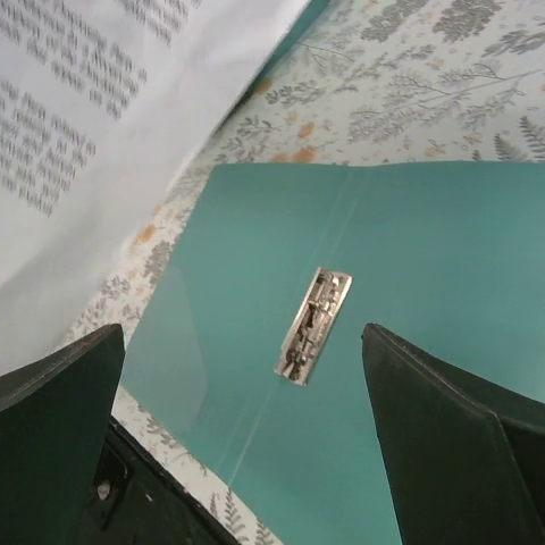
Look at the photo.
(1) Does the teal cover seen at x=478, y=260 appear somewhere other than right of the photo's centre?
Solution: no
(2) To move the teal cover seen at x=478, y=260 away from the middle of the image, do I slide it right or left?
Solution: right
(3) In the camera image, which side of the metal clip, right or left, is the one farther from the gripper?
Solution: right
